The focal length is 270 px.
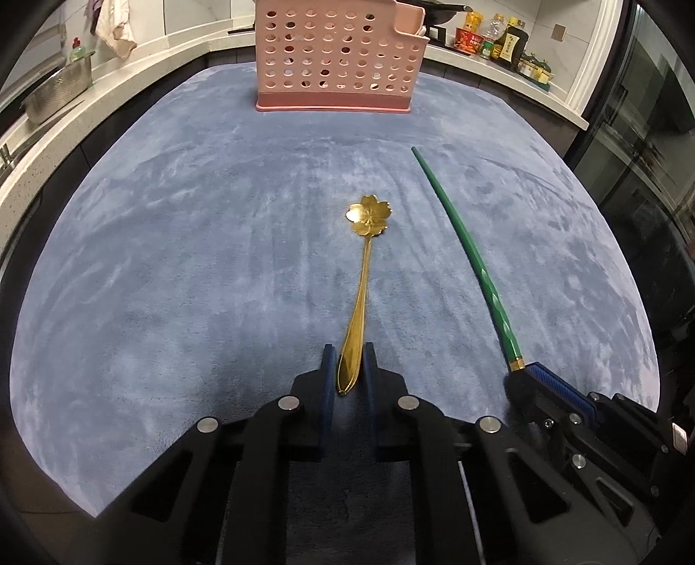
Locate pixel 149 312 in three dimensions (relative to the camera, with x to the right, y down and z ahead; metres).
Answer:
(-0.114, 0.017, 0.122)

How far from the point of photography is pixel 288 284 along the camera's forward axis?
141mm

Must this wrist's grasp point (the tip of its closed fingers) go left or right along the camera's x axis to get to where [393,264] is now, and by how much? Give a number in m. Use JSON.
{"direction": "right", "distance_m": 0.027}

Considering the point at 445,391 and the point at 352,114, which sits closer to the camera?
the point at 445,391

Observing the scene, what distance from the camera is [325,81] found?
0.745ft

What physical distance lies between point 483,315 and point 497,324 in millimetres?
11

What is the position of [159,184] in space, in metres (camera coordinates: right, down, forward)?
(-0.160, -0.083, 0.173)

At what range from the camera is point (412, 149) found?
22.6 cm

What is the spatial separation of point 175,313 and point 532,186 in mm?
346

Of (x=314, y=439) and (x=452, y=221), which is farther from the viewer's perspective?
(x=452, y=221)

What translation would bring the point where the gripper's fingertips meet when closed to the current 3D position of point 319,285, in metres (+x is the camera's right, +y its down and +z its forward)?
(-0.015, -0.033, 0.013)

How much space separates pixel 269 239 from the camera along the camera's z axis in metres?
0.15

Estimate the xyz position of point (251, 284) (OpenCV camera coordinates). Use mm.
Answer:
(-53, 1, 139)

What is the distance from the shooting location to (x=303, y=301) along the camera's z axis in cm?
13.8

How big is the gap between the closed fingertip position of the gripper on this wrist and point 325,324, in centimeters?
1.8

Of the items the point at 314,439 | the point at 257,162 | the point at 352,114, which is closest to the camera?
the point at 314,439

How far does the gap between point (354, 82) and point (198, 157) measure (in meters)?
0.18

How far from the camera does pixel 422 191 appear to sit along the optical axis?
0.19 metres

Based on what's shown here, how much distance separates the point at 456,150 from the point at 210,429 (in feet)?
0.98

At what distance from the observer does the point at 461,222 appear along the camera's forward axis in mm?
180

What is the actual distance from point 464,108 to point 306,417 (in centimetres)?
45.3

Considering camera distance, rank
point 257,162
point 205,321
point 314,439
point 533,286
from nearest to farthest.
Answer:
1. point 314,439
2. point 205,321
3. point 533,286
4. point 257,162

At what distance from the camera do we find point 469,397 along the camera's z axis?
119 millimetres

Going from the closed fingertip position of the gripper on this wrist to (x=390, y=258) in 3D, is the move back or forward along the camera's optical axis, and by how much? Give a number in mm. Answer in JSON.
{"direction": "forward", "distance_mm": 27}

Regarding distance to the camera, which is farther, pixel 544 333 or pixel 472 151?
pixel 472 151

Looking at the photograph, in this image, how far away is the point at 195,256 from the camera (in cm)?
14.3

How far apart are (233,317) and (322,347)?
0.160ft
